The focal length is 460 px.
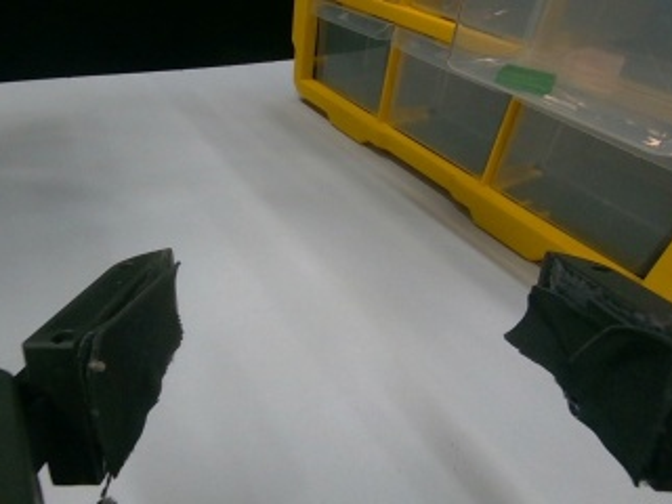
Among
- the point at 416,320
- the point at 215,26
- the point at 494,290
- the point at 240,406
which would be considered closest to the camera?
the point at 240,406

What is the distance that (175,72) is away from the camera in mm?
523

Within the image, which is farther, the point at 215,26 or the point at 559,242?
the point at 215,26

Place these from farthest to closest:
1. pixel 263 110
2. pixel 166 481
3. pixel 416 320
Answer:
pixel 263 110 > pixel 416 320 > pixel 166 481

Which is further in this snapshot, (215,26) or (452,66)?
(215,26)

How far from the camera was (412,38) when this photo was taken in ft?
1.148

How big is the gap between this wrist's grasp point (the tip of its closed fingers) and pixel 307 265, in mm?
172

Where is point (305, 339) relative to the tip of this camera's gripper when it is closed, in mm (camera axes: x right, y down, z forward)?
(-18, 37, 126)

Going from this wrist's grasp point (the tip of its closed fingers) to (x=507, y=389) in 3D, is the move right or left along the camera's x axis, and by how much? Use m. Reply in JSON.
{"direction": "right", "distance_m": 0.082}

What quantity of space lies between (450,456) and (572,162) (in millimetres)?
191

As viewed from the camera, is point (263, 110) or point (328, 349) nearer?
point (328, 349)

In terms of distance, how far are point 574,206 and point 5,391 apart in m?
0.306

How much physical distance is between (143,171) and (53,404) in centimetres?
31.5

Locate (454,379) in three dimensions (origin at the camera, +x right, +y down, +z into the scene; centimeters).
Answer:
(5.8, 6.3, 23.0)

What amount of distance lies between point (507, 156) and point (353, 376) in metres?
0.193

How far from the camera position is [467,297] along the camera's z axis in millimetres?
280

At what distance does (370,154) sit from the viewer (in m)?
0.414

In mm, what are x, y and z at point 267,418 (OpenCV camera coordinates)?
(-30, 74, 200)

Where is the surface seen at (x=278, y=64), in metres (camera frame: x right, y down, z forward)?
(-0.075, -0.243, 0.584)

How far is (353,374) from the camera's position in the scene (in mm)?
224

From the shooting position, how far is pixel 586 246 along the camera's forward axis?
0.949ft

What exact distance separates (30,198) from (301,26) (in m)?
0.303

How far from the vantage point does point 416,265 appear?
0.974ft

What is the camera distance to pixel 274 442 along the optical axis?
0.192 meters

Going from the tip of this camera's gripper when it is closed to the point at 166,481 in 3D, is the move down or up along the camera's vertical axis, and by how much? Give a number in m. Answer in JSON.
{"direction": "down", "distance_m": 0.082}

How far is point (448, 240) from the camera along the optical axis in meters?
0.323

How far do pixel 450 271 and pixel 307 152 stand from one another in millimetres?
177
